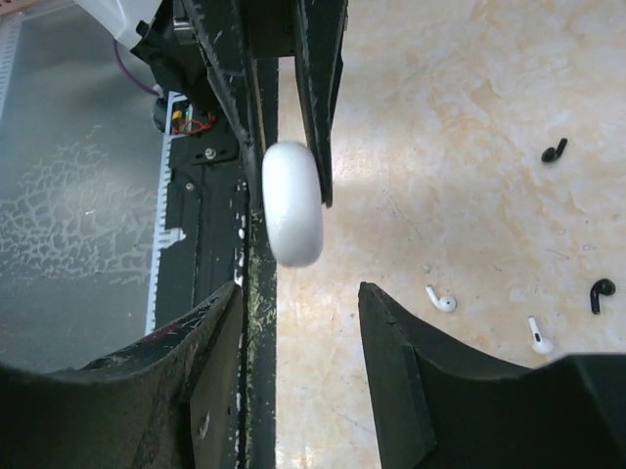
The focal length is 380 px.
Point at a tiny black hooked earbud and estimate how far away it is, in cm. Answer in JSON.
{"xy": [603, 287], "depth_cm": 33.4}
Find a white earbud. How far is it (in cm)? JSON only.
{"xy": [446, 303], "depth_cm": 37.0}
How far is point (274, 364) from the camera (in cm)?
41.7
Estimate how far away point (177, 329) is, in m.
0.095
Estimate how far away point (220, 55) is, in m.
0.130
